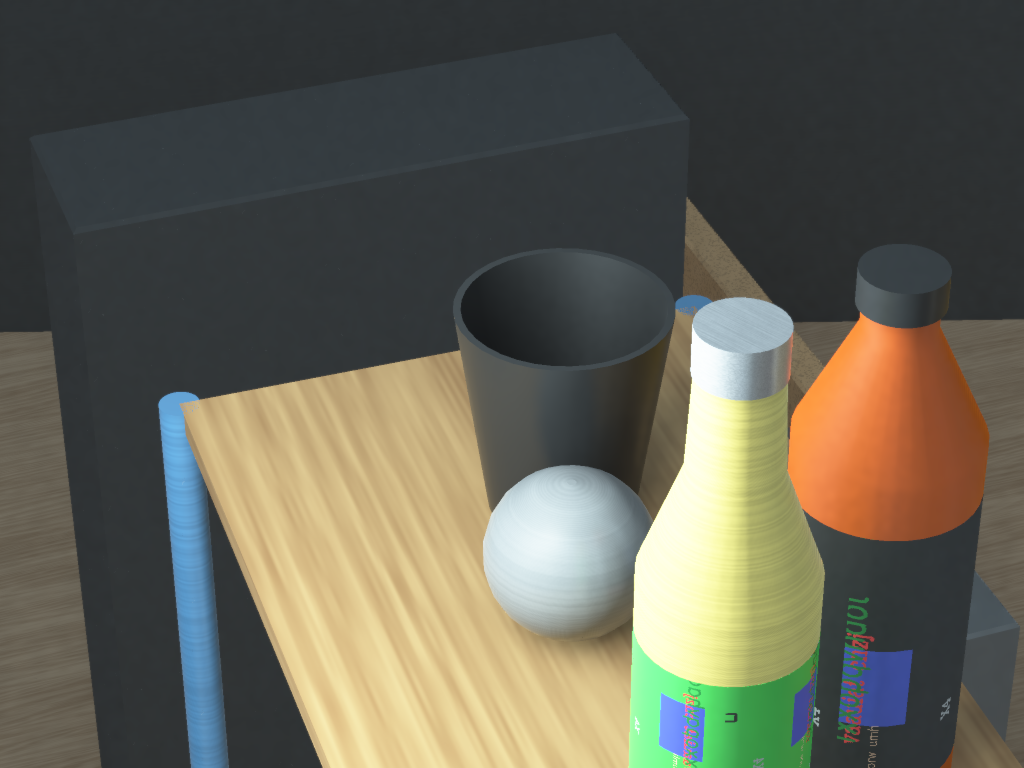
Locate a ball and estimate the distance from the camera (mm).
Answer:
(566,552), 1036 mm

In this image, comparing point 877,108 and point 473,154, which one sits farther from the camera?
point 877,108

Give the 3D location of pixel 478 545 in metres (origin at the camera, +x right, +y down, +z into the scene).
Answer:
(-0.013, 0.064, 1.127)

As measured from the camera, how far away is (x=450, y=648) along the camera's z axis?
1075mm

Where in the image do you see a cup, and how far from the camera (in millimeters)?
[562, 330], 1148 millimeters

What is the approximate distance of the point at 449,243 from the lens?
104.42 inches

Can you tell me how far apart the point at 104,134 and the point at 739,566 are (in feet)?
6.089

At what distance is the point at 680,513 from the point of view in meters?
0.870

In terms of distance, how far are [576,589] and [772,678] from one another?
16.5 cm

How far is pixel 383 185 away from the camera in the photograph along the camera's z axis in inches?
102.00

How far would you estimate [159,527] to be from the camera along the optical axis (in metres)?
2.715

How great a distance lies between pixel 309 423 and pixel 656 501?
155mm

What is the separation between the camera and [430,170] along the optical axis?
2600 millimetres

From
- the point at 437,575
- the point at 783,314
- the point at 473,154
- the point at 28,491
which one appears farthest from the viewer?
the point at 28,491

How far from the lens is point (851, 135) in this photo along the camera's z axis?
375.5cm

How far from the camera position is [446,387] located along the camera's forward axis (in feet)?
3.995

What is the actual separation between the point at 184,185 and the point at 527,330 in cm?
146.1

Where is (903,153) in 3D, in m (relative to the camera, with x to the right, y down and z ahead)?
(0.523, -0.308, 3.773)

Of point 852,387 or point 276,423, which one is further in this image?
point 276,423
